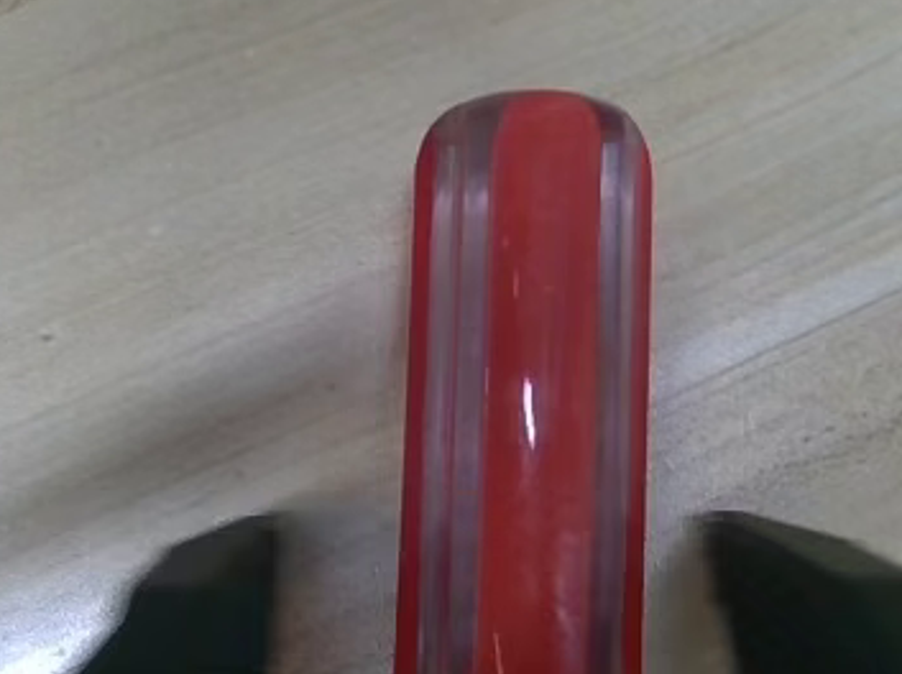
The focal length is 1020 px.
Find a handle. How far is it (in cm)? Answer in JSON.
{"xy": [522, 422], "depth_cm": 8.9}
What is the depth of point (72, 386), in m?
0.11
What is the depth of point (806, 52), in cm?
11.2
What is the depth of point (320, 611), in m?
0.11
